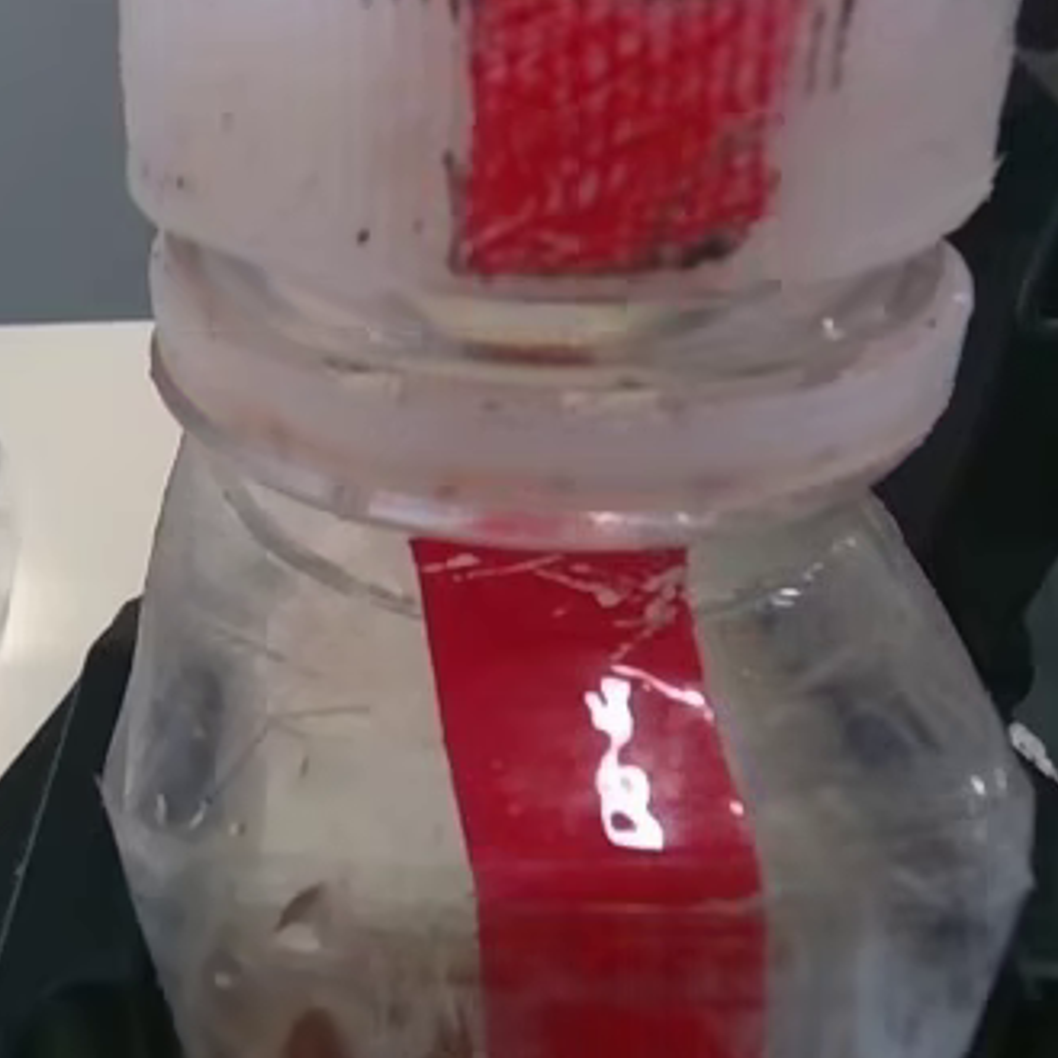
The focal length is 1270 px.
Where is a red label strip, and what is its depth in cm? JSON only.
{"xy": [615, 873], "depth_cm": 5.5}
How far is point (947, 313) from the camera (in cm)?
6.2
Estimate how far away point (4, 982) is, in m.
0.059
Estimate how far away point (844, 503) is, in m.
0.062
